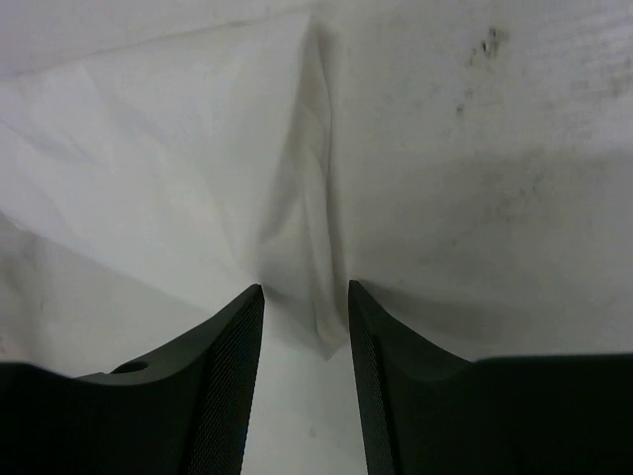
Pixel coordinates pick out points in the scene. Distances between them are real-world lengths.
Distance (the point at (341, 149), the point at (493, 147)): 5 centimeters
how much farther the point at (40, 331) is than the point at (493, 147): 30 centimeters
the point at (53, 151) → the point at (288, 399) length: 26 centimeters
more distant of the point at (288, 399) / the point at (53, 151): the point at (53, 151)
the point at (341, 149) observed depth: 14 centimeters
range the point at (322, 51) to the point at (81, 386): 13 centimeters
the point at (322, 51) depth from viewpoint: 14 centimeters
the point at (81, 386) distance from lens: 4 centimeters
